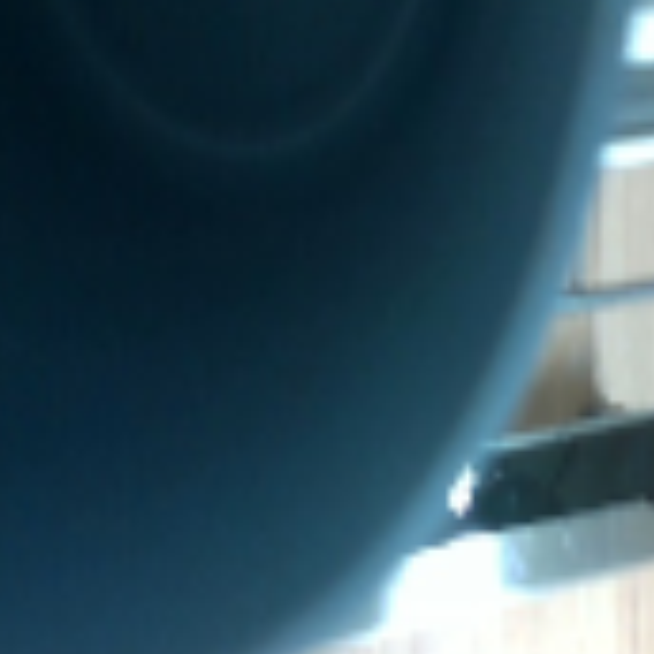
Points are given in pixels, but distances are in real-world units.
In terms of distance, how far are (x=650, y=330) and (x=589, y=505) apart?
64 millimetres

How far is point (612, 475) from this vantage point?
0.863 feet

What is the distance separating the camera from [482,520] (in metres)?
0.258

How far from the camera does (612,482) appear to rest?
26.3 cm

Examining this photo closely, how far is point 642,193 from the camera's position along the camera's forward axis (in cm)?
29.1

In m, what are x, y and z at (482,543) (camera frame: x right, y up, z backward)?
(0.043, -0.045, -0.258)

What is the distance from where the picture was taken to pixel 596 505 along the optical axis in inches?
10.36

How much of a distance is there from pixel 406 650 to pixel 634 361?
10.4cm

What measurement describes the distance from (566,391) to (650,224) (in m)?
0.047

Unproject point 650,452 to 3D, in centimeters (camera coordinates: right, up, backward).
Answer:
(9.2, -2.7, -26.4)

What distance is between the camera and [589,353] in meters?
0.295

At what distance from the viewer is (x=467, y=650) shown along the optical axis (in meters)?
0.315

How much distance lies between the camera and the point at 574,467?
0.260 m

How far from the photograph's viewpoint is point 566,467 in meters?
0.260

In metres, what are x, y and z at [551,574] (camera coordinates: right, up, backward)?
(0.064, -0.052, -0.262)
